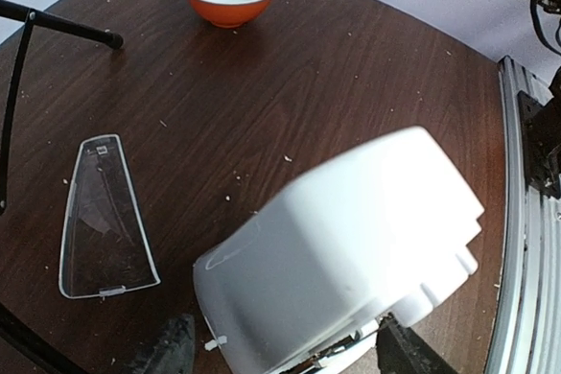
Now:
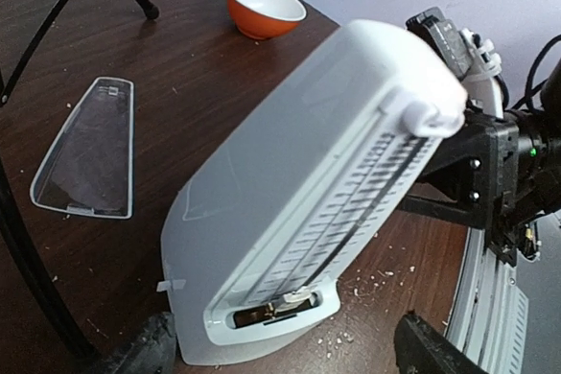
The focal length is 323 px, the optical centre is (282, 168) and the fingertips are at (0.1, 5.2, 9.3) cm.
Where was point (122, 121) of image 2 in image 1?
[121, 180]
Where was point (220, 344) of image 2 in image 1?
out of view
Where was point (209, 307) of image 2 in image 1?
out of view
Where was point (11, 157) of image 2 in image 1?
[32, 256]
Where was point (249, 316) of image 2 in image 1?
[293, 372]
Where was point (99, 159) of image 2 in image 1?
[112, 230]
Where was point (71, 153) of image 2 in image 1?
[84, 234]
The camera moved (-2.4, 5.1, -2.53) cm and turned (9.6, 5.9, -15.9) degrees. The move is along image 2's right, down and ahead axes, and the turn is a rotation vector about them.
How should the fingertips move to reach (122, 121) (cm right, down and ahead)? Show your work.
In image 1: (121, 180)
Lens distortion: noticeable, but triangulation still works here
Corrected for the turn = (121, 180) rotated by (-9.6, -5.9, 15.9) degrees = (71, 184)
Disparity in y = 184 − 121 = 63 px
Pixels from centre = 184 − 168 = 16 px
Depth = (focal length × move down − pixels from centre × move ahead) / disparity = (323 × 5.1 − 16 × (-2.53)) / 63 = (1647.3 − (-40.48)) / 63 = 1687.78 / 63 = 26.8 cm
Right of the camera ≈ -14.6 cm
Down from the camera ≈ -4.3 cm
From the fingertips = (right, down, depth) − fingertips = (-14.6, -4.3, 26.8) − (0.1, 5.2, 9.3) = (-14.7, -9.5, 17.5) cm
Between the fingers? no
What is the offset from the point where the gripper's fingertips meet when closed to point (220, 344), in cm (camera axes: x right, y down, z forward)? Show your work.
In image 1: out of view, so can't triangulate
Depth by eye ≈ 13.7 cm
Right of the camera ≈ -3.0 cm
Down from the camera ≈ 8.4 cm
From the fingertips = (right, down, depth) − fingertips = (-3.0, 8.4, 13.7) − (0.1, 5.2, 9.3) = (-3.1, 3.2, 4.4) cm
Between the fingers? no
